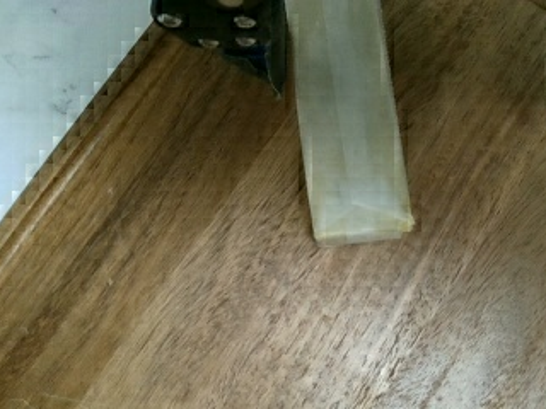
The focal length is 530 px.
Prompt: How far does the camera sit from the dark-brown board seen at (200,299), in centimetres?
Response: It's roughly 19.8 cm from the lens.

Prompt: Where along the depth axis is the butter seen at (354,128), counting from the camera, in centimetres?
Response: I'd estimate 18.1 cm.

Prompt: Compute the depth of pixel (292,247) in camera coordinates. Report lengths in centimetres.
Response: Estimated at 19.7 cm.

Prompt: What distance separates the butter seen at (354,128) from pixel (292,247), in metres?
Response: approx 0.050 m

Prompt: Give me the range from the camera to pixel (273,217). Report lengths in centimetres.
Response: Maybe 19.9 cm.

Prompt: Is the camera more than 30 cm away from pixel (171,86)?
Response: no

